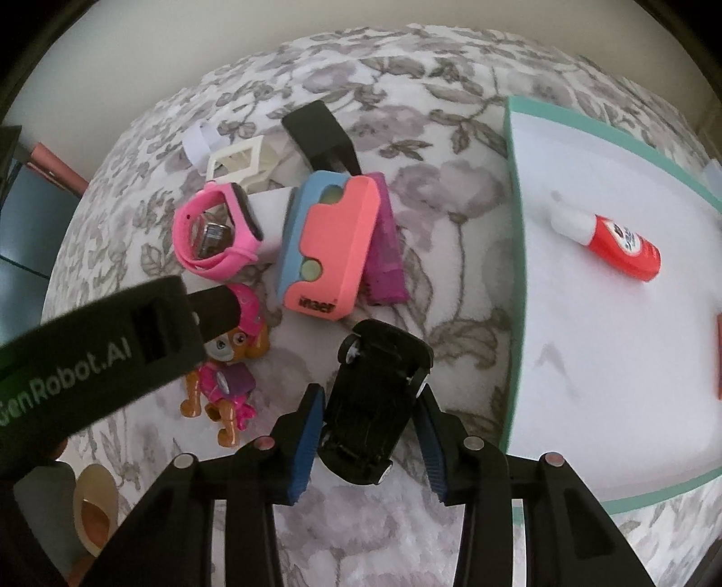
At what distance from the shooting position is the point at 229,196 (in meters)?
0.121

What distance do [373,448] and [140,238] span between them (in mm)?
291

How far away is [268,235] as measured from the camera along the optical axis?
134 millimetres

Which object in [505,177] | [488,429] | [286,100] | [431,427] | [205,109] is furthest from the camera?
[205,109]

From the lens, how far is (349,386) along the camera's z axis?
10.5 cm

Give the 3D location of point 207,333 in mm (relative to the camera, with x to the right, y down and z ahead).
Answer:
(-58, 5, 90)

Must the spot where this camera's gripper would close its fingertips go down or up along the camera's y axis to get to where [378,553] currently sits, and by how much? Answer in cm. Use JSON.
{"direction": "down", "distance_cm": 8.7}

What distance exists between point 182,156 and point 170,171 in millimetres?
22

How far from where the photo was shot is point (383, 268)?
0.432 feet

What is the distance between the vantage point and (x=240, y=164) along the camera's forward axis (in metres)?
0.161

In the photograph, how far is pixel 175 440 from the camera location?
147 mm

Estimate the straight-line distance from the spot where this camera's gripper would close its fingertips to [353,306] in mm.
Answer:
45

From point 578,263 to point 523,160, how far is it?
0.248 feet

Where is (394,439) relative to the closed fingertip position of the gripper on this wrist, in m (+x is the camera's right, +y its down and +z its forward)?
(0.009, 0.009, -0.032)

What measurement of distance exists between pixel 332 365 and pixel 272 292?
56 mm

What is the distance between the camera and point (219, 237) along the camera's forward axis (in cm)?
12.4

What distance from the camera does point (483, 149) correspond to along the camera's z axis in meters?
0.147

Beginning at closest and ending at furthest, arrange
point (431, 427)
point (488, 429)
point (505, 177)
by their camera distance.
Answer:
point (431, 427)
point (488, 429)
point (505, 177)

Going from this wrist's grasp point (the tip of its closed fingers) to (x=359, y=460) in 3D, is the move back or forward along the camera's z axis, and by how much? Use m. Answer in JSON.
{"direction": "back", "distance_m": 0.029}

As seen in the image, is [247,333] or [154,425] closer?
[247,333]

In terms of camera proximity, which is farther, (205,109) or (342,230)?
(205,109)

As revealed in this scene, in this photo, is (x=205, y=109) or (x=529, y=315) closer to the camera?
(x=529, y=315)

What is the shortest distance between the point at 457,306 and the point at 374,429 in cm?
7.0

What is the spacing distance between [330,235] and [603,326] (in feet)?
0.485

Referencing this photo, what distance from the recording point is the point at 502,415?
4.49 inches

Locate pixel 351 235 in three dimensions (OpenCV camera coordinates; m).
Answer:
(-0.006, -0.037, 0.120)

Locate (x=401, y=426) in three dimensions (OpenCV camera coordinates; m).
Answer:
(0.013, 0.040, 0.097)
